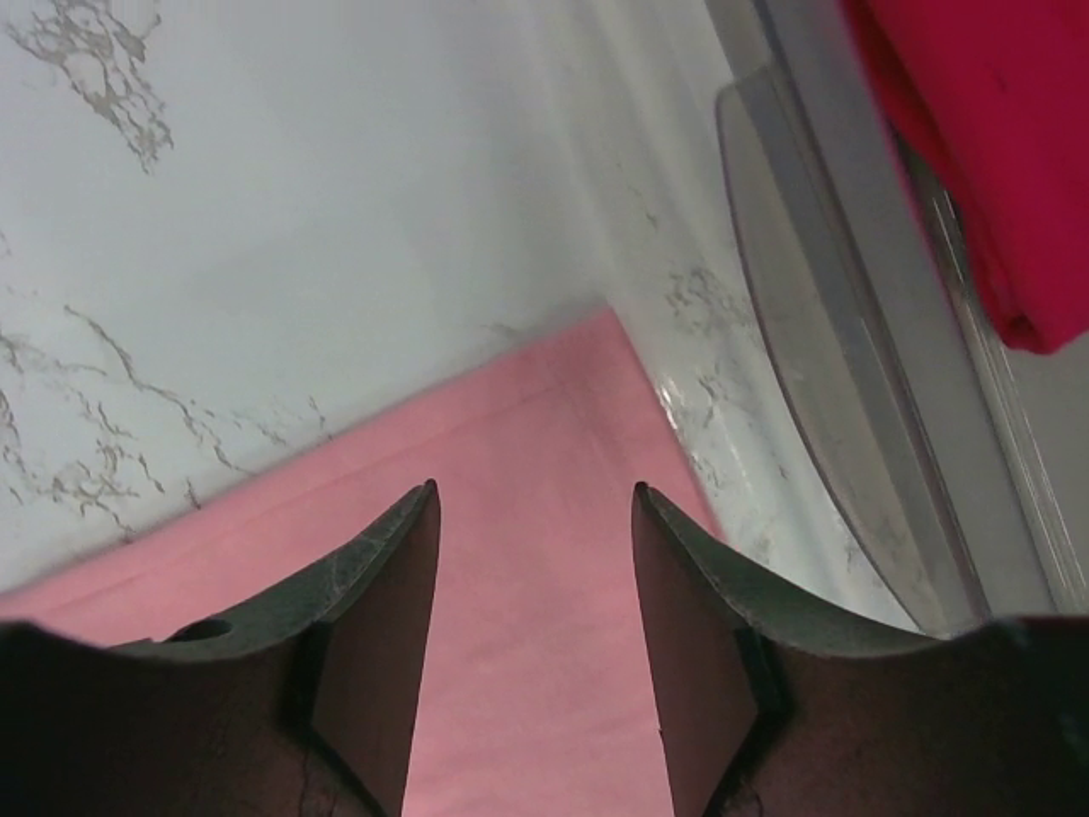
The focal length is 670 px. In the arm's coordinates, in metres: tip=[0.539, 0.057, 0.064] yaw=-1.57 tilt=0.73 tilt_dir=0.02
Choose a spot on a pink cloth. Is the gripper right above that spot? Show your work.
Pink cloth: pixel (538, 722)
Where the gripper would land: (536, 460)
Error right in the image ~ 0.000 m
Error up in the image ~ -0.086 m
Image right, in the arm's axes = (cos(yaw), sin(yaw)) = (cos(-1.57), sin(-1.57)) = (0.001, -1.000)
Image up, in the arm's axes = (-sin(yaw), cos(yaw)) = (1.000, 0.001)
Move = error right * image right + error up * image up = 0.000 * (0.001, -1.000) + (-0.086) * (1.000, 0.001) = (-0.086, 0.000) m
Target = tip + move = (0.539, 0.057) + (-0.086, 0.000) = (0.453, 0.057) m
Distance to move = sqrt((-0.086)**2 + 0.000**2) = 0.086 m
Lined up (within 0.02 m)? 0.086 >= 0.02, so no
